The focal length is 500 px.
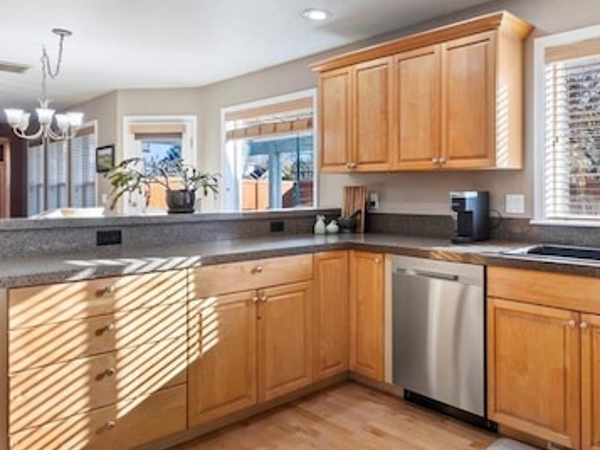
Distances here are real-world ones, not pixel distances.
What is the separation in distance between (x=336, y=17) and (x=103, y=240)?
82.8 inches

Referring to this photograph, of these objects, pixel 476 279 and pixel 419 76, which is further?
pixel 419 76

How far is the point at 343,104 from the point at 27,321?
7.70ft

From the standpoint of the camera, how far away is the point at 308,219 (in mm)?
3899

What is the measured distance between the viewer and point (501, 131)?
2717mm

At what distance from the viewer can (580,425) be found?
2.09 meters

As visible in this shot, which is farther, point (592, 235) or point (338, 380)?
point (338, 380)

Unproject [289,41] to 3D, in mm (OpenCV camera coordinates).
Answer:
(-66, -1508, 4080)

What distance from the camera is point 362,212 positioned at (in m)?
3.89

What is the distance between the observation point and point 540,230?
9.12ft

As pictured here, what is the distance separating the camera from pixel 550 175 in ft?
9.08

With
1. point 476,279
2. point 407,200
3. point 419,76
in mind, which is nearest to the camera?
point 476,279

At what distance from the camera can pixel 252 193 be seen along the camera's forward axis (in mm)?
5477

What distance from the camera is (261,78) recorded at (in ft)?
16.7

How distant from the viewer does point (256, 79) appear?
16.9 ft

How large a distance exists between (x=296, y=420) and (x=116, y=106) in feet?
15.9

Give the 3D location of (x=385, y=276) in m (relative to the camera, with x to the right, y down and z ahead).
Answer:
(0.52, 0.30, 2.96)

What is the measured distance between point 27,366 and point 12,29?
9.87 feet

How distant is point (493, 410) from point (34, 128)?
8.53 meters

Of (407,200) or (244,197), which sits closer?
(407,200)

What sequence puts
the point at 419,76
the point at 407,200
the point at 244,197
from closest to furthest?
the point at 419,76 < the point at 407,200 < the point at 244,197

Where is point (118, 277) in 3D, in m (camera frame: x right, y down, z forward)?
(-0.77, 0.22, 2.35)

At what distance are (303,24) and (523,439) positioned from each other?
303 cm
